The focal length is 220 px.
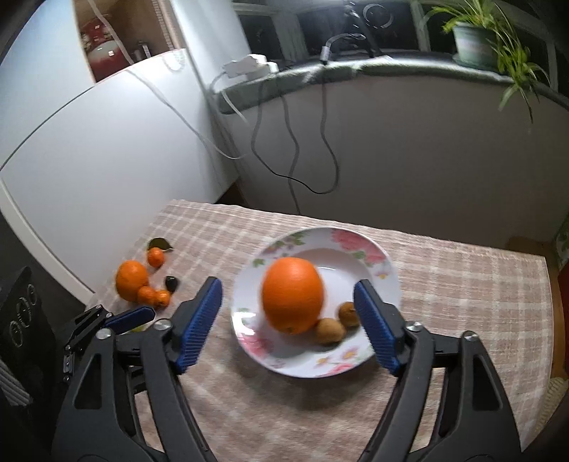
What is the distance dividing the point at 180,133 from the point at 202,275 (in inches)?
17.56

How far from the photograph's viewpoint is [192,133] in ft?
1.91

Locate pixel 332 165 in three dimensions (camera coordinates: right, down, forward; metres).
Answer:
(0.126, -0.158, 0.567)

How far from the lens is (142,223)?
0.49 meters

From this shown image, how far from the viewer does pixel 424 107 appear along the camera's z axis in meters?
0.34

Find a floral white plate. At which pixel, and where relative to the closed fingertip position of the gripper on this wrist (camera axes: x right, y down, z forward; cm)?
[385,284], offset (10.0, 2.4, 7.0)

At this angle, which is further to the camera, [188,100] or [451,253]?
[188,100]

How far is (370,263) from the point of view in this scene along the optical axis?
22.5 cm

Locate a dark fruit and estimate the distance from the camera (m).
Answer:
(171, 283), 0.304 m

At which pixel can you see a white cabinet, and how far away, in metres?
[106, 160], 0.374 metres

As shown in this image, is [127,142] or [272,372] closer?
[272,372]

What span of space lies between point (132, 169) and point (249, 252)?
39.5cm

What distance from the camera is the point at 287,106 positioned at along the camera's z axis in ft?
1.59

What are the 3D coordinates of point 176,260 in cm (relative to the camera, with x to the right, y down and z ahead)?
(-19.6, 6.5, 35.8)

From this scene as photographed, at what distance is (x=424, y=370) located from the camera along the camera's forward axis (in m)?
0.05

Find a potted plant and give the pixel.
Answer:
(477, 38)

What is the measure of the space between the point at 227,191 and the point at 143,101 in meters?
0.46

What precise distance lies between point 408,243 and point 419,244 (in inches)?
0.62

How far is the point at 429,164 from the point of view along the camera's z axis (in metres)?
0.43

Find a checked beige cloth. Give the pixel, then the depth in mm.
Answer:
[462,284], 187 mm

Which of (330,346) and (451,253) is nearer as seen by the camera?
(330,346)

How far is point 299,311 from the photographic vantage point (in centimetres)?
17.5
